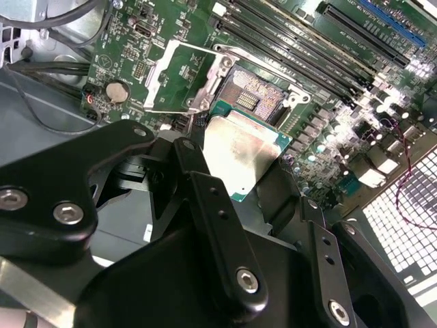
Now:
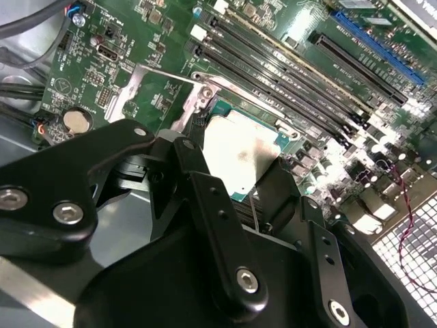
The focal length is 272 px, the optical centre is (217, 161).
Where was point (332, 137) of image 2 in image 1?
[340, 99]
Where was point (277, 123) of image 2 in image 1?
[289, 88]
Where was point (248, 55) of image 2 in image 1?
[263, 27]
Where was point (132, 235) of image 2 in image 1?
hidden
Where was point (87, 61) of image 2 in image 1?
[125, 39]
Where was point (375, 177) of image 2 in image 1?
[380, 135]
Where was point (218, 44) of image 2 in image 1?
[236, 18]
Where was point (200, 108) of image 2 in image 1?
[221, 77]
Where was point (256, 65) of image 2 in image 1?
[270, 36]
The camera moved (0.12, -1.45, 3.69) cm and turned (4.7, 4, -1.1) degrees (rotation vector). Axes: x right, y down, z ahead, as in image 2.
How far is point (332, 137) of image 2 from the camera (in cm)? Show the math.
Same point in image 1: (340, 99)
Lens distortion: small
Without the rotation = (340, 99) rotated by (-4.7, -4, 1.1) degrees = (317, 126)
Shift in x = 317 − 332 = -15 px
Pixels from centre = 317 − 217 = 100 px
Depth = (focal length × move right − pixels from centre × move ahead) / shift = (272 × 0.12 − 100 × 3.69) / (-15) = (32.64 − 369) / (-15) = -336.36 / (-15) = 22.4 cm
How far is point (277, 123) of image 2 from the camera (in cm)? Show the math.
Same point in image 1: (289, 88)
Lens distortion: small
Without the rotation = (289, 88) rotated by (-4.7, -4, 1.1) degrees = (269, 114)
Shift in y = 114 − 123 = -9 px, too small to triangulate
Depth by eye ≈ 22.2 cm
